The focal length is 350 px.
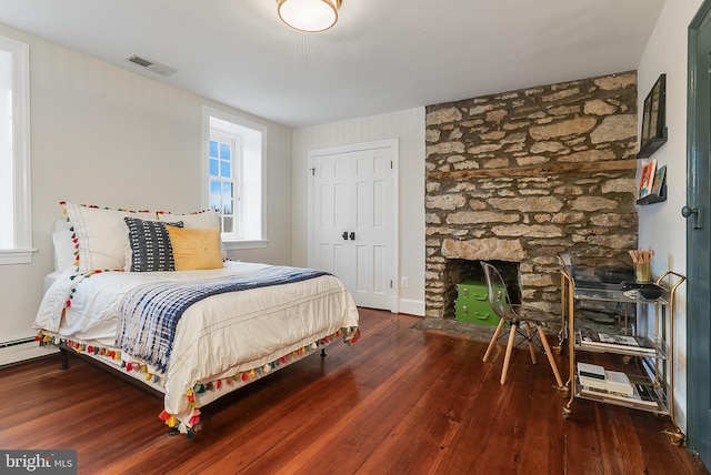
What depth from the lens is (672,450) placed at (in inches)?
65.3

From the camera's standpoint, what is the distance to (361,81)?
10.9 feet

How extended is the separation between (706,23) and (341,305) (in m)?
2.48

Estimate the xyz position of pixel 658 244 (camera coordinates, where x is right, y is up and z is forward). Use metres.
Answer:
(2.03, -0.05, 2.34)

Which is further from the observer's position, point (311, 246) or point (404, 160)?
point (311, 246)

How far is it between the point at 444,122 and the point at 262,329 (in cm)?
306

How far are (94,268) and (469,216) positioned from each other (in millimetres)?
3409

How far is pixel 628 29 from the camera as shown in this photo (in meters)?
2.43

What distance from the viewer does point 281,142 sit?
16.0ft

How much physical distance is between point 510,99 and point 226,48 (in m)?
2.74

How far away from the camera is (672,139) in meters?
2.01

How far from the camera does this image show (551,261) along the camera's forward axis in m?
3.43

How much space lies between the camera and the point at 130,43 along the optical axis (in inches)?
105

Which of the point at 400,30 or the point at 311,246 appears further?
the point at 311,246

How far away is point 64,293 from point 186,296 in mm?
1182

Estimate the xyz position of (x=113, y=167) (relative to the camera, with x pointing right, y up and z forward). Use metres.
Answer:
(-2.12, 0.62, 3.06)

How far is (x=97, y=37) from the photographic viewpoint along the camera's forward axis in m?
2.59

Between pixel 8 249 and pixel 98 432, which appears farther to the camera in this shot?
pixel 8 249

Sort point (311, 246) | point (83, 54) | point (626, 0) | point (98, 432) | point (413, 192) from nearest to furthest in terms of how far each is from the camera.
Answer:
point (98, 432) → point (626, 0) → point (83, 54) → point (413, 192) → point (311, 246)

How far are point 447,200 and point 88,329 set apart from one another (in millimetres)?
3360

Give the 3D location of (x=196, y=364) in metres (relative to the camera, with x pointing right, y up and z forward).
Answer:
(-0.74, -0.59, 1.62)

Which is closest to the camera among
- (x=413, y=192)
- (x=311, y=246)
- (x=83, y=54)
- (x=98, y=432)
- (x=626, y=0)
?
(x=98, y=432)

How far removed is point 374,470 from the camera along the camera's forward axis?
150 centimetres
